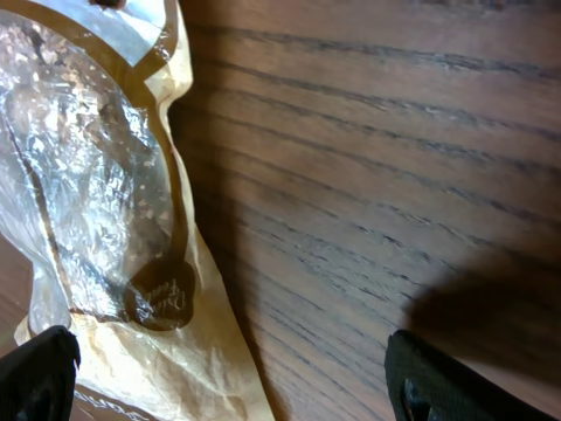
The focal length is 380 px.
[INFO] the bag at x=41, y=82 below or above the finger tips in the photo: above
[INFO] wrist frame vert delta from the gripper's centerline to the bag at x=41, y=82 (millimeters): 61 up
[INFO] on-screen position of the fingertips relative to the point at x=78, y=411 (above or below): above
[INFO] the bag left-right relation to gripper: left
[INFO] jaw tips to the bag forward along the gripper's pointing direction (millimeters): 25
